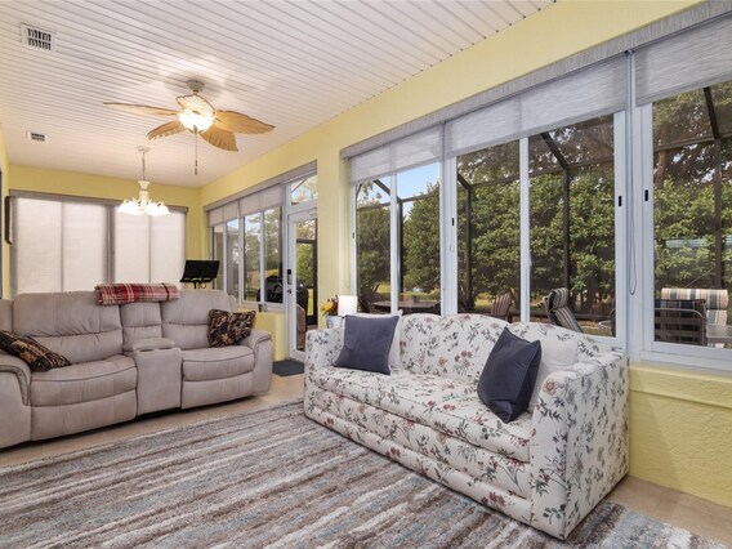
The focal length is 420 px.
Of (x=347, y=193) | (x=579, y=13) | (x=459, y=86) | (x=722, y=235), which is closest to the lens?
(x=722, y=235)

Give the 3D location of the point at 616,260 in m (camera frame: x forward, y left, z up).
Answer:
(2.48, -1.49, 0.08)

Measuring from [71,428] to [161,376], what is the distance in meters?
0.65

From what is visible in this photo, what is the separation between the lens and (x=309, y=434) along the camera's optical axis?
118 inches

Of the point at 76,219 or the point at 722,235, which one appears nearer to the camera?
the point at 722,235

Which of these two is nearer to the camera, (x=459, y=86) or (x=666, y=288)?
(x=666, y=288)

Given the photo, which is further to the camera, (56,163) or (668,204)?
(56,163)

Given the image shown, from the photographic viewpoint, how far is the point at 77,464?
103 inches

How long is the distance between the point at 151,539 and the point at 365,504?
0.96m

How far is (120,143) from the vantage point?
5.42 m

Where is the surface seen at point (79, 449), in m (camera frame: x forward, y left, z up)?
(2.86, 1.93, -1.18)

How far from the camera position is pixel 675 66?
2.22 metres

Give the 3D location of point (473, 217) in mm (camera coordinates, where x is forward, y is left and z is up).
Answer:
(3314, -853, 454)

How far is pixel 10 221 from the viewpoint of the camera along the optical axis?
19.6 ft

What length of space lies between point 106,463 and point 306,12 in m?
3.14

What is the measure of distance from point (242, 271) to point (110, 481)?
4.60 m

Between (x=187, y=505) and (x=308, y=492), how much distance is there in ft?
1.96

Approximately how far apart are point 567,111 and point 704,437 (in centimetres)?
200

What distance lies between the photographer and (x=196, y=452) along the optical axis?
2735mm

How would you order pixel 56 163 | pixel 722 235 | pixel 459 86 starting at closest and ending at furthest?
pixel 722 235
pixel 459 86
pixel 56 163

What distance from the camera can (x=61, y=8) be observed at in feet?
8.87

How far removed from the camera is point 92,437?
308 cm

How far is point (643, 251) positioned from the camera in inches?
93.4
